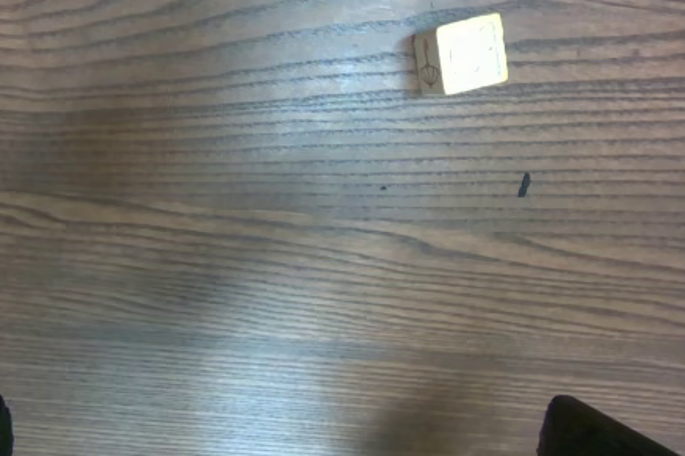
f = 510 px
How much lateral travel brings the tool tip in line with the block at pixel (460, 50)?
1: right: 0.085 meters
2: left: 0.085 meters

1: right: 0.085 meters

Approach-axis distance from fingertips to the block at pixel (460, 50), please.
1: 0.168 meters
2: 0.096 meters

1: 0.168 meters

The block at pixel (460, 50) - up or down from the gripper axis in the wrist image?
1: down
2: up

2: up

